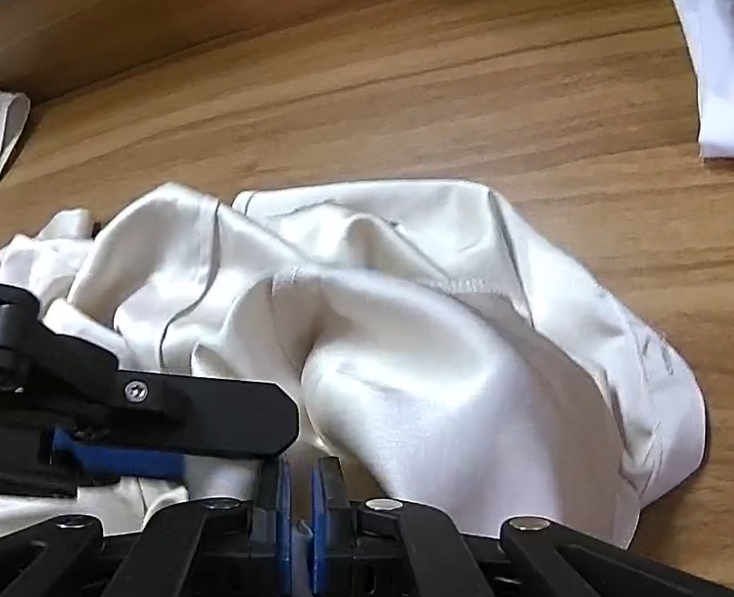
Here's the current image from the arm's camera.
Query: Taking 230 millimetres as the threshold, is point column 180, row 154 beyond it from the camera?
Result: Yes.
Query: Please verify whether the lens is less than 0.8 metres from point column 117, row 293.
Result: Yes.
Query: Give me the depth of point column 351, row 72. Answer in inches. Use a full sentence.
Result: The camera is separated from point column 351, row 72 by 17.3 inches.
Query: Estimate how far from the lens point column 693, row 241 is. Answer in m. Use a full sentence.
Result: Looking through the camera, point column 693, row 241 is about 0.285 metres away.
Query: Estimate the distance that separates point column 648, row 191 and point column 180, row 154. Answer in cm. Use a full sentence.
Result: In the real scene, point column 648, row 191 and point column 180, row 154 are separated by 32.5 centimetres, point to point.
